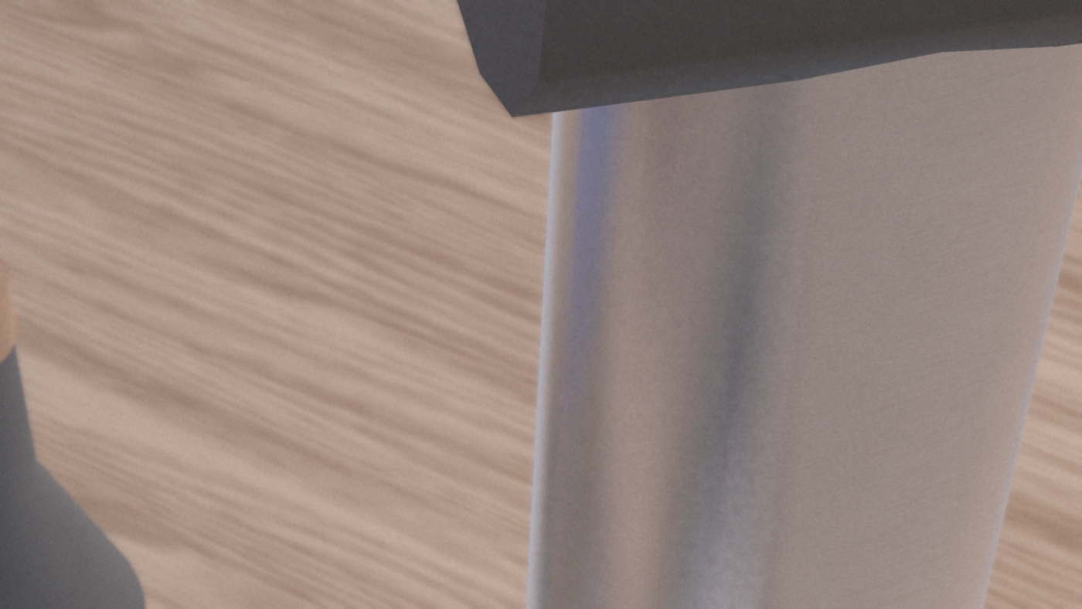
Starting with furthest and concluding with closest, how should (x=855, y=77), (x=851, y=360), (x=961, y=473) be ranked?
(x=961, y=473) → (x=851, y=360) → (x=855, y=77)

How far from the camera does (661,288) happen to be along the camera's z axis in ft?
1.383

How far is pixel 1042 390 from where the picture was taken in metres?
2.149

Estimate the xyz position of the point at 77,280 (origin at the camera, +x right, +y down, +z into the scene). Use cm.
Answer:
(-29.6, -1.6, 220.9)

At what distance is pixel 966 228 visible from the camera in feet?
1.340

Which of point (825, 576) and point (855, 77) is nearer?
point (855, 77)

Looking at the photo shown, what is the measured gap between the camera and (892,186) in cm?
39.8

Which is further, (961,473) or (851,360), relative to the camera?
(961,473)

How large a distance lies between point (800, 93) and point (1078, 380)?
179.8cm

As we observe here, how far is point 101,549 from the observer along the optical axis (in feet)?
2.750

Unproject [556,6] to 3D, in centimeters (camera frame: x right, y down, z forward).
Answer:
(0.2, -3.0, 35.0)

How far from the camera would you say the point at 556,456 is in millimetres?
472

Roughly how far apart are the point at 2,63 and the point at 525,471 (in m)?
0.521

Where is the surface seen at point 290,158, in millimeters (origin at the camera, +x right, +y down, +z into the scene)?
(-167, -97, 2296)

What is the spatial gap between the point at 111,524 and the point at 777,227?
1683 millimetres

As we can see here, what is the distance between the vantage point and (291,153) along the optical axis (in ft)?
7.547

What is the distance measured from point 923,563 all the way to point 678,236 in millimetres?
73

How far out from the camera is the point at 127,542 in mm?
2047

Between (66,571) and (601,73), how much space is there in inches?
18.98

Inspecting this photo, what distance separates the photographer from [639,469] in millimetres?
449

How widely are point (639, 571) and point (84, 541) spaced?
38.4 centimetres

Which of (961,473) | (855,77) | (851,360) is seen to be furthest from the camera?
(961,473)

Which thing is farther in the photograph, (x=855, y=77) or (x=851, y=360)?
(x=851, y=360)
